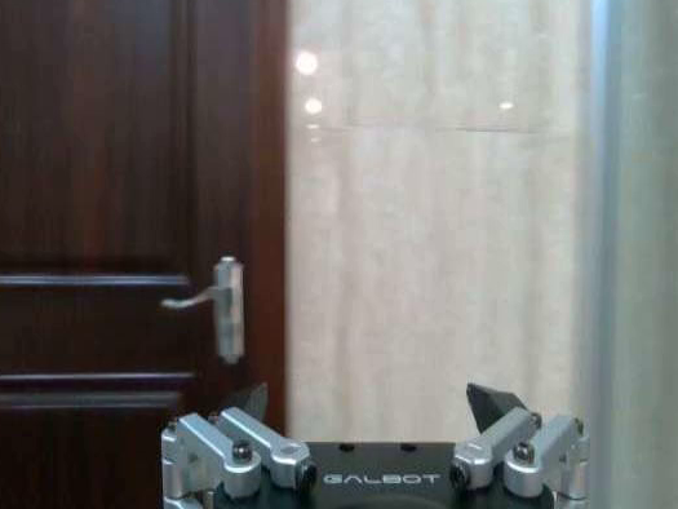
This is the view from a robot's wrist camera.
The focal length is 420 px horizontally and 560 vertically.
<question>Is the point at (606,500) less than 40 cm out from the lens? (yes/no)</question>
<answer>No</answer>
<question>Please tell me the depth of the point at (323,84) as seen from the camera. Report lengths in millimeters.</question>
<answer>683</answer>
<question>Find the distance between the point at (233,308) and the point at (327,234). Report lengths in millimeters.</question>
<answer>212</answer>
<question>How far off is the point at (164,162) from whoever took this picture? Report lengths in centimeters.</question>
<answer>77.2</answer>
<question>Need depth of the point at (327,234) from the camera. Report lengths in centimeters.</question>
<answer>68.9</answer>
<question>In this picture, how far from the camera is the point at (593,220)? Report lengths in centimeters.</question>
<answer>68.7</answer>
